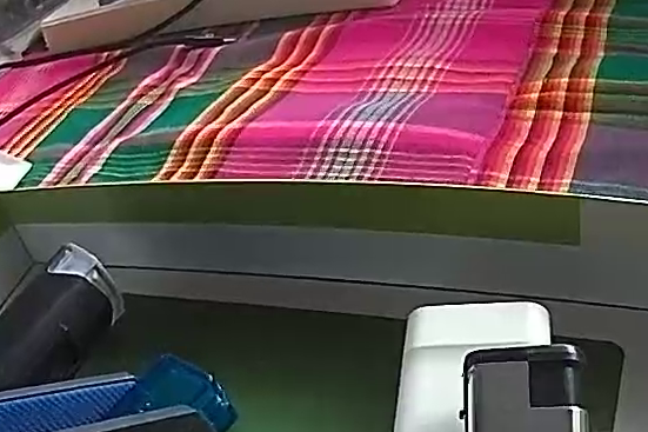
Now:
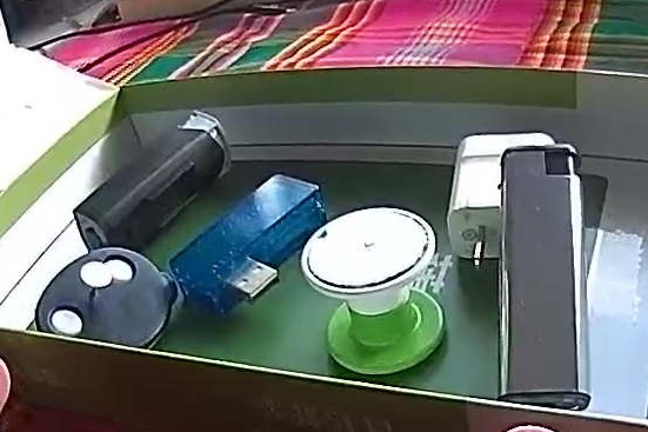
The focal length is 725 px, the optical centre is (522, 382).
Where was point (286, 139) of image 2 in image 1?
[196, 264]
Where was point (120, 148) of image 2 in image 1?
[2, 276]
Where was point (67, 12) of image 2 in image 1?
[0, 36]
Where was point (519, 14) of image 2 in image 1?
[504, 45]
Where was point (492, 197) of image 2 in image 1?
[454, 431]
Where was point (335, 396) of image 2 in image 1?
out of view
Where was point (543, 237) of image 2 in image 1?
out of view
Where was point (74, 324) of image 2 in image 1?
out of view
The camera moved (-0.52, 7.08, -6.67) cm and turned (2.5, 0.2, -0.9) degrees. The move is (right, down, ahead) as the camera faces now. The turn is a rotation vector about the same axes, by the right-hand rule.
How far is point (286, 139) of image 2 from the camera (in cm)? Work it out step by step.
Same point in image 1: (196, 264)
Lens distortion: too large to triangulate
Depth by eye ≈ 27.4 cm
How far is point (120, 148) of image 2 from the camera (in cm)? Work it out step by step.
Same point in image 1: (2, 276)
Lens distortion: too large to triangulate
Depth by eye ≈ 27.8 cm
